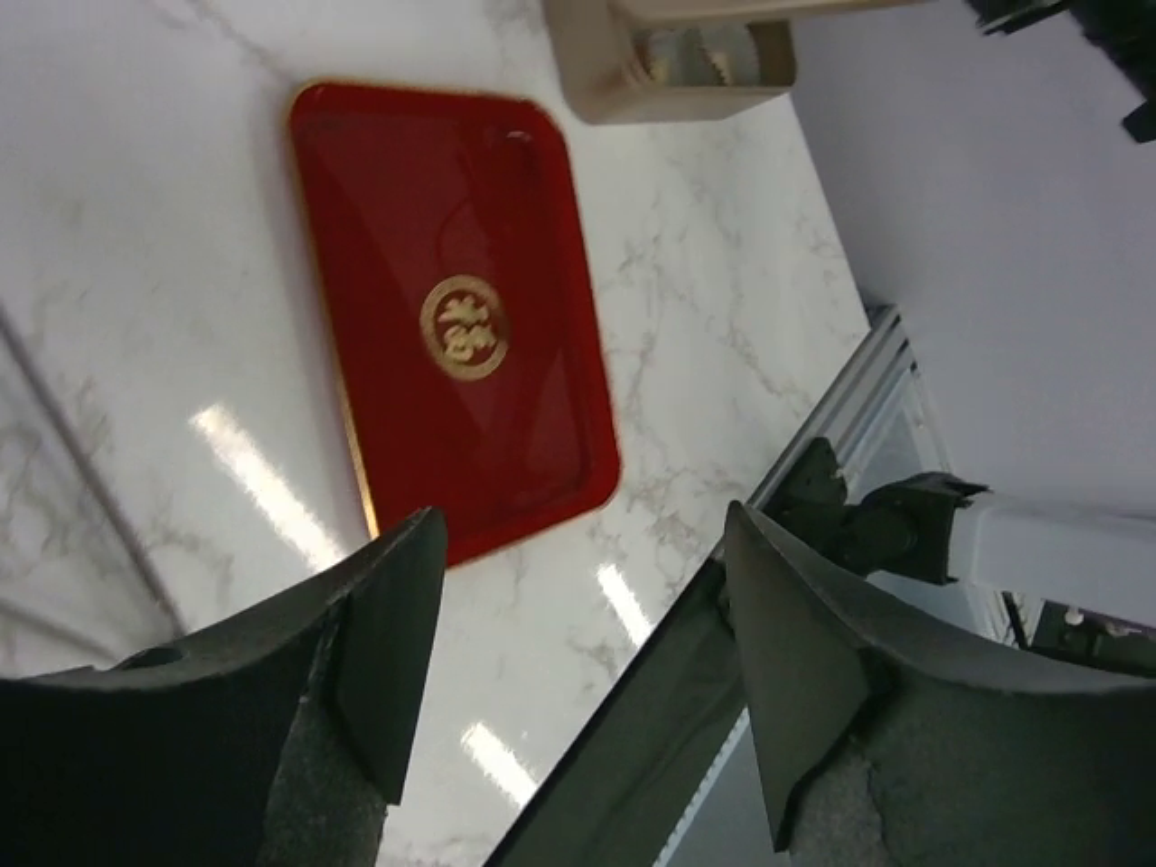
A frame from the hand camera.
Question: If a label said the red tray located at (439, 194) is longer than the gold emblem, would the label be inaccurate?
Answer: no

Question: When sorting by increasing size, is it an error if the red tray located at (439, 194) comes earlier than the gold emblem?
Answer: yes

